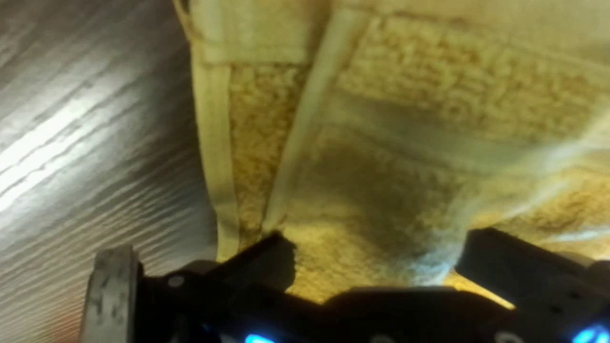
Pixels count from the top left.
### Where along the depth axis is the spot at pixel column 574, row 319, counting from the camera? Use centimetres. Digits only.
7.6

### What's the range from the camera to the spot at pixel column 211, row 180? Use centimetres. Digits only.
11.2

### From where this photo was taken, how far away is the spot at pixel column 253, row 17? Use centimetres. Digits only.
7.6

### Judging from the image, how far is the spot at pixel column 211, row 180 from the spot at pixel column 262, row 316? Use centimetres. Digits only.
4.8

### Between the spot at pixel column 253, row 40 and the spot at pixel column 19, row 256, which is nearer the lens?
spot at pixel column 253, row 40

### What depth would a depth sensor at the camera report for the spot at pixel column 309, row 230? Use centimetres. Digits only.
13.0

